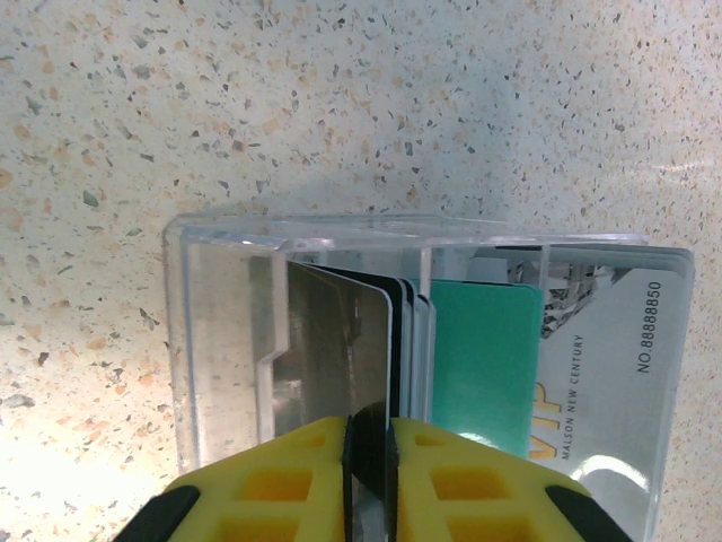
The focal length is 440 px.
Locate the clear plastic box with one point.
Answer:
[214, 339]

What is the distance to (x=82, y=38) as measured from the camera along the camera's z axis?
10.5 cm

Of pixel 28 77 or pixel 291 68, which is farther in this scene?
pixel 291 68

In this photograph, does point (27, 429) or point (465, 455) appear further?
point (27, 429)

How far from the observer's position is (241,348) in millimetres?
137

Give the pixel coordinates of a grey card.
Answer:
[339, 339]

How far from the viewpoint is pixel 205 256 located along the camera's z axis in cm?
12.7

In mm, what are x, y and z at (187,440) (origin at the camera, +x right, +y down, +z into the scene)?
(-53, 50, 133)

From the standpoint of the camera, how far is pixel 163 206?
0.119 meters

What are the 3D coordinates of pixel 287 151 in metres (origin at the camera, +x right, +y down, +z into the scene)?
(-0.023, -0.037, 0.133)

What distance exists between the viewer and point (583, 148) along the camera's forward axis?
19.7 centimetres

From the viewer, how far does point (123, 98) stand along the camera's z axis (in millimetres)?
111

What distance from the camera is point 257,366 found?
14.0cm

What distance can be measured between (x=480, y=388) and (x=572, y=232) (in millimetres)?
122

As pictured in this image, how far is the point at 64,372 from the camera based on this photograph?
11.5cm

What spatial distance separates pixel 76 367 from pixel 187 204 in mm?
52

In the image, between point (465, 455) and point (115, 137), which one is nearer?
point (465, 455)

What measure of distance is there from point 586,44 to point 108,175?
19.1 centimetres

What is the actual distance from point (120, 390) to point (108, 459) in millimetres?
20
